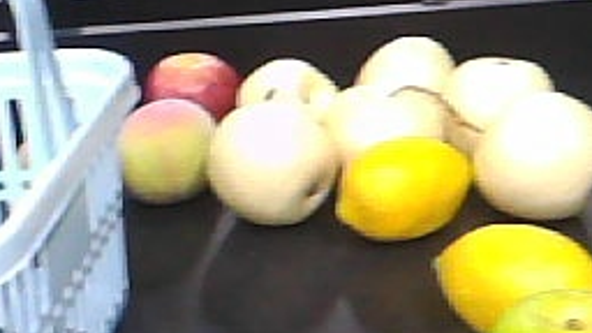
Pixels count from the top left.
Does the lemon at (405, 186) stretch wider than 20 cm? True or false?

false

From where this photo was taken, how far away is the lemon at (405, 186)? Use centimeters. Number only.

69.5

